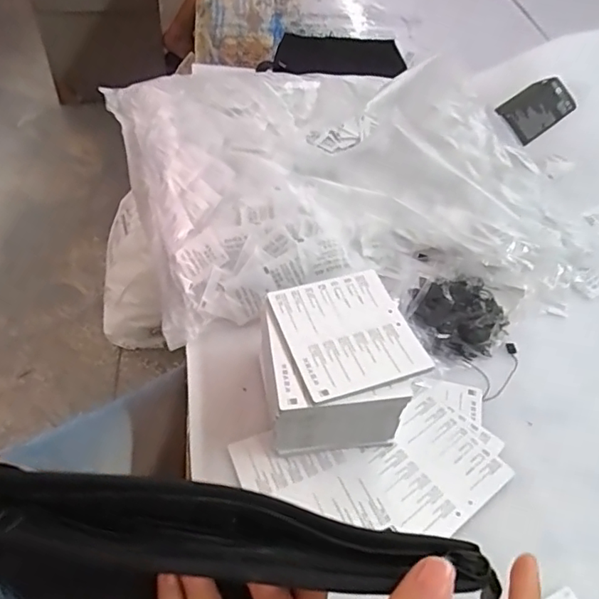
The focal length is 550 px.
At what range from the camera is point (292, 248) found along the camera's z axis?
1.570ft

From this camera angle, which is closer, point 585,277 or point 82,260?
point 585,277

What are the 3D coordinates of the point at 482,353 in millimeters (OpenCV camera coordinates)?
(162, 47, 481)

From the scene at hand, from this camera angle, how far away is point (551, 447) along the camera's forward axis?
43.0 cm

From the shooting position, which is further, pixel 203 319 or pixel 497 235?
pixel 497 235

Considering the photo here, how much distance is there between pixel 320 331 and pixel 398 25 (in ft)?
2.55

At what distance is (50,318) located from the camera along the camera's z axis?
1424mm

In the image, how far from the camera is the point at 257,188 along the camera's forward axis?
1.665 ft

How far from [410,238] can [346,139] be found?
171 millimetres

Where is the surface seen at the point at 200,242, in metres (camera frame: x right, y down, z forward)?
(-0.087, -0.051, 0.486)

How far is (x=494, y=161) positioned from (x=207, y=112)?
32.8 centimetres

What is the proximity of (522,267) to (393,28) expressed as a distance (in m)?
0.67

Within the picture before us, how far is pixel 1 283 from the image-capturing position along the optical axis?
1489 millimetres

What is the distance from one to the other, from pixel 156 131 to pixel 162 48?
1.63 metres

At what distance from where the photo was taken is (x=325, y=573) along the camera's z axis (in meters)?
0.20

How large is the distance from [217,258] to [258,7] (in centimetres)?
65.2

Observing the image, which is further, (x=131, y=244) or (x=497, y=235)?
(x=131, y=244)

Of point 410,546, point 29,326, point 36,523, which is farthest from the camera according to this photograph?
point 29,326

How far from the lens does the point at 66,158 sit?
192.3cm

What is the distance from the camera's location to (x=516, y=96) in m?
0.76

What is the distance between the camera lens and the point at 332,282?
0.42 m

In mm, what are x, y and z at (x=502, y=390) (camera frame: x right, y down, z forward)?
(172, 77, 460)

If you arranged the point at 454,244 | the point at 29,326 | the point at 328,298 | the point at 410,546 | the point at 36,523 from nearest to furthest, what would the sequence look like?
1. the point at 36,523
2. the point at 410,546
3. the point at 328,298
4. the point at 454,244
5. the point at 29,326
